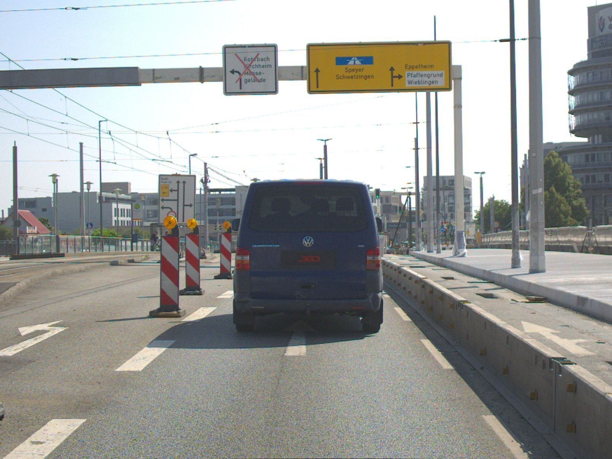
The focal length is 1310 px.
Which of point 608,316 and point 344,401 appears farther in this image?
point 608,316

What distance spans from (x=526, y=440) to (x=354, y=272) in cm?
668

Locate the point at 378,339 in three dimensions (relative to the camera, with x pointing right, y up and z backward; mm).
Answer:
(868, -1311, -15724)

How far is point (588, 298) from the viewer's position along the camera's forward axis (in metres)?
21.9

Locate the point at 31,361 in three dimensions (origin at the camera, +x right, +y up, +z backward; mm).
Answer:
(-2784, -1327, -13327)

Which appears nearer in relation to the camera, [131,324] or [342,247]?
[342,247]

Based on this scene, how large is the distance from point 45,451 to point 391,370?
5.03 meters

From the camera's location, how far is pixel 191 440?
8732mm

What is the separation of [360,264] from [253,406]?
17.8 ft

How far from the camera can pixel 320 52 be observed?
5263cm

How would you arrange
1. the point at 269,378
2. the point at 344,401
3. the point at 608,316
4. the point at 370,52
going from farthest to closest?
the point at 370,52
the point at 608,316
the point at 269,378
the point at 344,401

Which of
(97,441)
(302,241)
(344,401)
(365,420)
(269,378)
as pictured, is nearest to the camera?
(97,441)

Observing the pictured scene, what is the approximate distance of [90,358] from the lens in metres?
13.6

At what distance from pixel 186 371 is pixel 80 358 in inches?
60.8

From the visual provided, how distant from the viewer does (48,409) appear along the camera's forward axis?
10119 mm

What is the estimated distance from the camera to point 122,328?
17.1 metres

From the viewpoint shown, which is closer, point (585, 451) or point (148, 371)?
point (585, 451)

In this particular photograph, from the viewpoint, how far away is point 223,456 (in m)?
8.21

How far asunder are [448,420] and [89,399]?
3.01 m

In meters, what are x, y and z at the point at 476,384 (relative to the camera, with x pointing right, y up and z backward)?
(1.51, -1.36, -11.56)

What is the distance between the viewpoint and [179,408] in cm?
1036

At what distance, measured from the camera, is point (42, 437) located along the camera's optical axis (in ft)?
29.1

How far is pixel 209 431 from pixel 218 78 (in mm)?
44527
